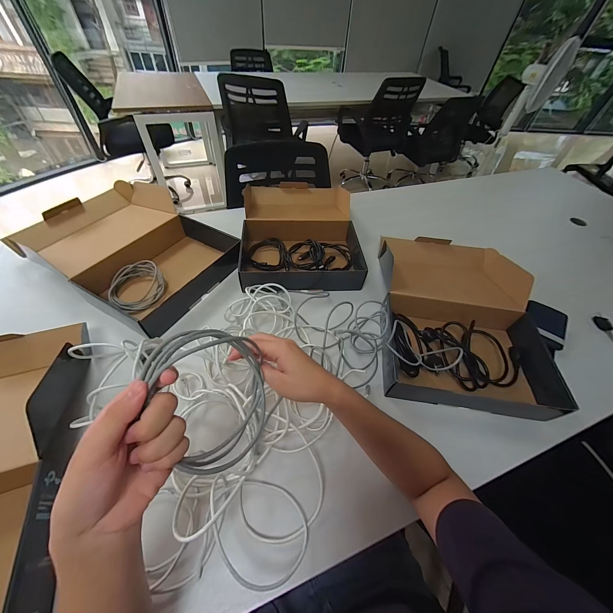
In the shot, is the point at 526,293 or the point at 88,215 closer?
the point at 526,293

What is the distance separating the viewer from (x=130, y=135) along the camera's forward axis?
71.87 inches

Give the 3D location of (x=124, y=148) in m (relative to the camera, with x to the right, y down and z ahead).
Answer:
(-1.322, -1.149, 1.869)

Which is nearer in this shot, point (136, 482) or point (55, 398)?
point (136, 482)

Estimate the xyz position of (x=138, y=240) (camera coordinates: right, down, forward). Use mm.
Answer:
(-456, -178, 699)

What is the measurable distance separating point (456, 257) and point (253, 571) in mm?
897

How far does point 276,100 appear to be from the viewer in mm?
1560

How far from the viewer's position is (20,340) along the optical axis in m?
0.53

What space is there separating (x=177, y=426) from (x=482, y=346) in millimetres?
679

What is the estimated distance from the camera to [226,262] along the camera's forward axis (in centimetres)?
73.9

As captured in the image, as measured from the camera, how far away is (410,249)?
823 millimetres

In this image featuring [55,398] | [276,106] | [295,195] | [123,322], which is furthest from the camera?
[276,106]

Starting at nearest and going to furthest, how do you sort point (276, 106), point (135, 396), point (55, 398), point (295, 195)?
point (135, 396), point (55, 398), point (295, 195), point (276, 106)

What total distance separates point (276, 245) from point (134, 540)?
713mm

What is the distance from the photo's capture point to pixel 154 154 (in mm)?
1822

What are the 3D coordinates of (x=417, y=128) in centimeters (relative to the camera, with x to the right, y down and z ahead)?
(94.4, -151.7, 219.8)

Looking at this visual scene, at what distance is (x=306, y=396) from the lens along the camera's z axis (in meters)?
0.33

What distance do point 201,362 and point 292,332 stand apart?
0.21m

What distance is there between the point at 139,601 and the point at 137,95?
99.85 inches

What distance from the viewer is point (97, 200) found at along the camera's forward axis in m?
0.83

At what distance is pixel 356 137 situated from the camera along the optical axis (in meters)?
2.18

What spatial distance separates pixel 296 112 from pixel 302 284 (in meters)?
2.23
